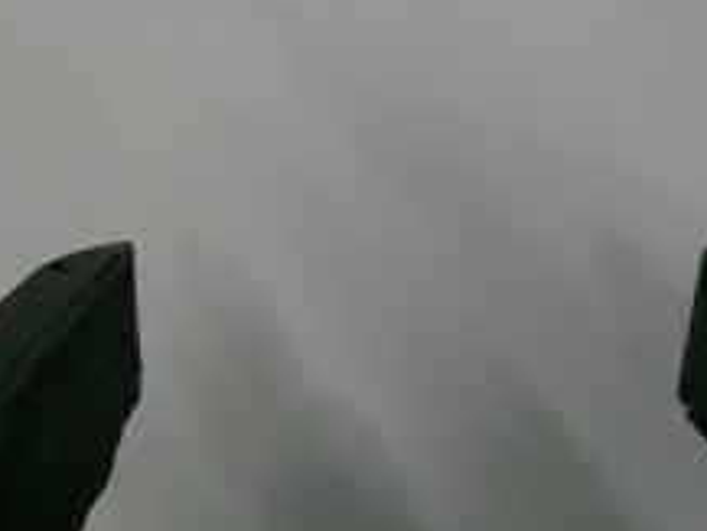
Input: So how far away from us is point (464,382) in this picture, in centimetres? Round it.
Output: 13 centimetres.
Input: Assess if point (265,112) is at a larger distance from the camera than point (389,343). Write 1 for yes and 0 for no.
Output: 1
Input: How far back from the lens is point (320,115), in centimetres? Round it.
Output: 16 centimetres.
Input: Please report how much more distance separates the camera from point (447,17) than from point (92,272). Measure in centimetres. Round it.
Output: 9 centimetres.
Input: What's the length of the vector from point (92,272) to point (447,17), in centimetres? Round it.
Output: 12 centimetres.
Input: What distance is point (399,213) from the camera at, in centimetres? Round it.
Output: 15 centimetres.
